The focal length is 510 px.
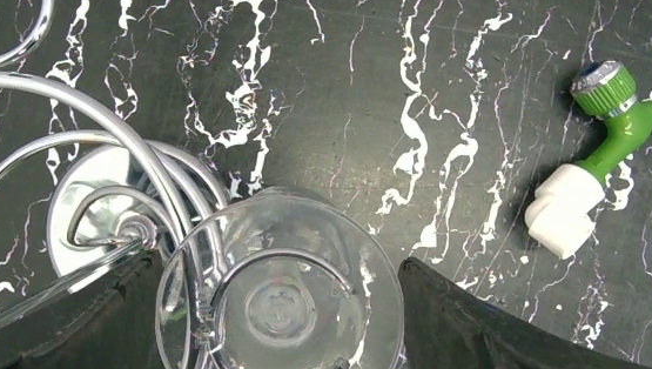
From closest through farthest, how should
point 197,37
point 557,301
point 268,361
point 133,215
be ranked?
point 268,361, point 133,215, point 197,37, point 557,301

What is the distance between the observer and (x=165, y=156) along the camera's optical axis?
1.161ft

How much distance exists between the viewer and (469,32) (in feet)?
1.354

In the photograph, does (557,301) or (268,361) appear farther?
(557,301)

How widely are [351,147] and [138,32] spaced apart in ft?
0.621

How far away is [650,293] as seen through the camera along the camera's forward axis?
0.427 m

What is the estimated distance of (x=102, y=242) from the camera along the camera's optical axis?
0.360 metres

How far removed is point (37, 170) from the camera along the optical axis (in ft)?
1.254

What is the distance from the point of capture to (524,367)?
0.073 meters

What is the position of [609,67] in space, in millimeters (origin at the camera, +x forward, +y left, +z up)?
(386, -204, 84)

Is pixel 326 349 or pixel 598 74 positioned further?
pixel 598 74

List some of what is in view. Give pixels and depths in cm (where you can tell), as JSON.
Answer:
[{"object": "chrome wire rack", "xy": [67, 96]}, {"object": "green-and-white tap", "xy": [602, 154], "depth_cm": 39.9}, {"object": "clear wine glass", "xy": [280, 313]}]

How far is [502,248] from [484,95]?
0.401ft

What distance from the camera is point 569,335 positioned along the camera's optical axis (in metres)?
0.422

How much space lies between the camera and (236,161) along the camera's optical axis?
1.302 feet

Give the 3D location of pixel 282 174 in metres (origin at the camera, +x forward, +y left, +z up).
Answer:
(0.400, 0.035, 0.008)

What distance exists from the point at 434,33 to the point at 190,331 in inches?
13.23

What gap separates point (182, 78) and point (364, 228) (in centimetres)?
18.5
